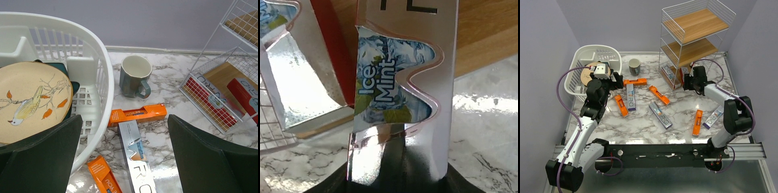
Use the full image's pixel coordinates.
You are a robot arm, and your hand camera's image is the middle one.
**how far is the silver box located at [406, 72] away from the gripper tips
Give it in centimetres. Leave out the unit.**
5.8

